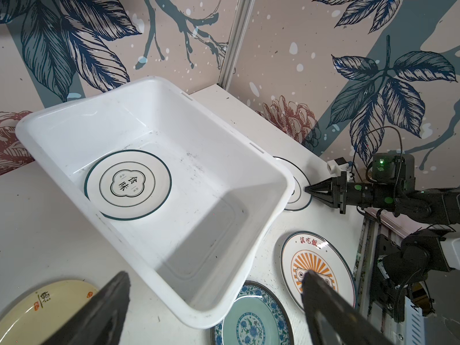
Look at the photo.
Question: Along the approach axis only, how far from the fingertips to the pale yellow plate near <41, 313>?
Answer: Approximately 4.4 inches.

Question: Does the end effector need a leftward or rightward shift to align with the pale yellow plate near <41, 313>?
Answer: Going by the photo, left.

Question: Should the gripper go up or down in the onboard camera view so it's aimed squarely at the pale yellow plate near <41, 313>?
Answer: Shift down.

